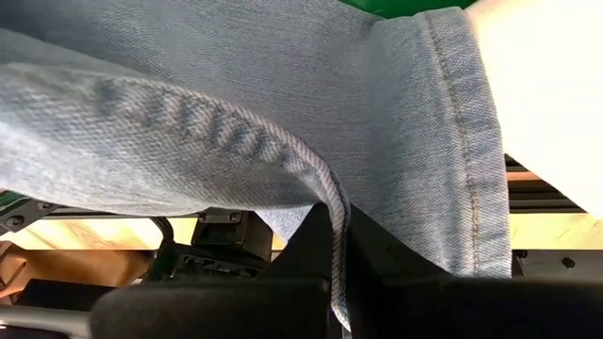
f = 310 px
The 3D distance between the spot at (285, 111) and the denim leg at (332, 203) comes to 0.08 m.
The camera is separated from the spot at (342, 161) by 0.16 m.
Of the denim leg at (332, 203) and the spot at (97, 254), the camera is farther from the spot at (97, 254).
